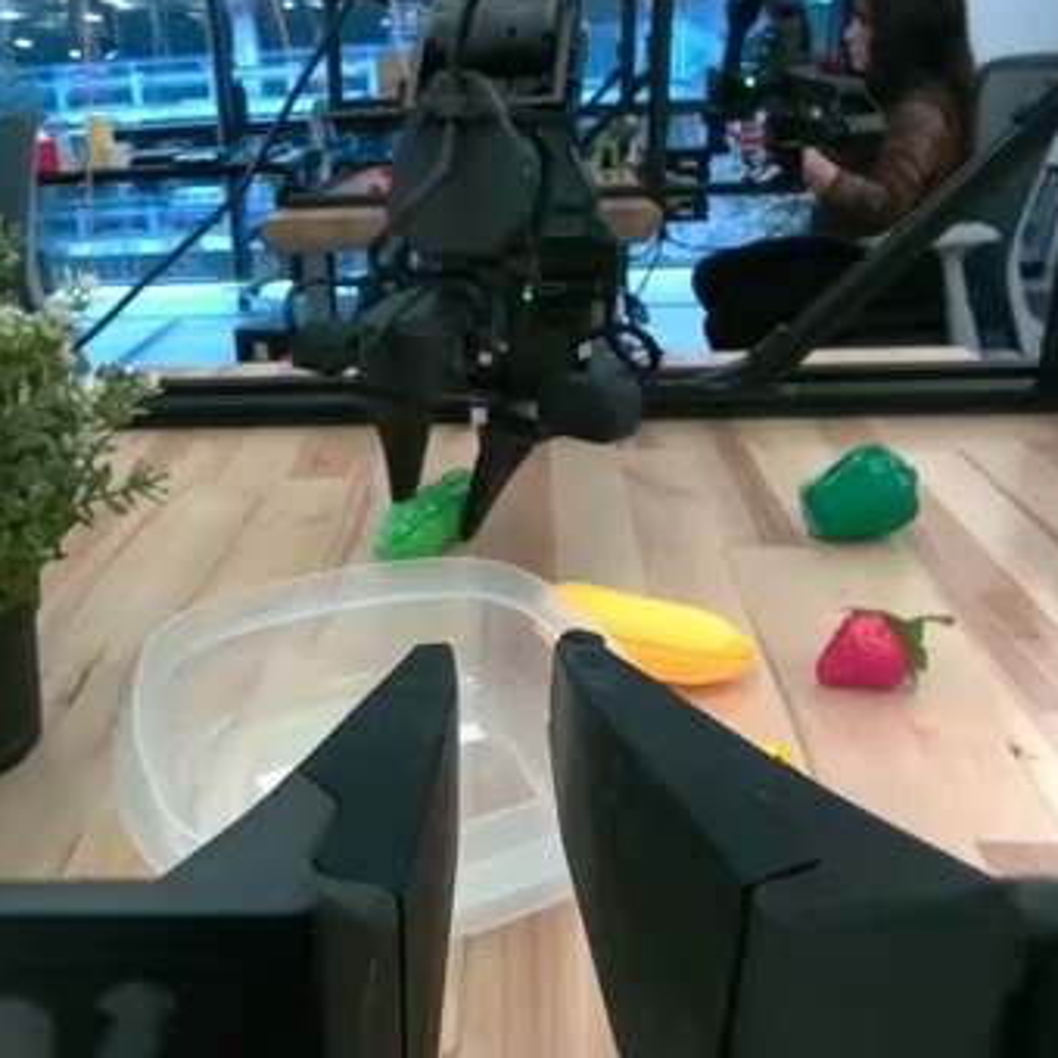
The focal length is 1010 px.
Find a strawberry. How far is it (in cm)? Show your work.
Position in the image: (872, 658)
Endpoints: (879, 687), (886, 613)
Span in pixels = sqrt((886 - 879)^2 + (687 - 613)^2) = 74 px
Physical span ≈ 3.1 cm
Depth = focal length * physical span / span in pixels = 1010 * 3.1 / 74 = 42.3 cm
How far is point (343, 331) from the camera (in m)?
0.545
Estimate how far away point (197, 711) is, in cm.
40.2
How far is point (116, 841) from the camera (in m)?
0.360
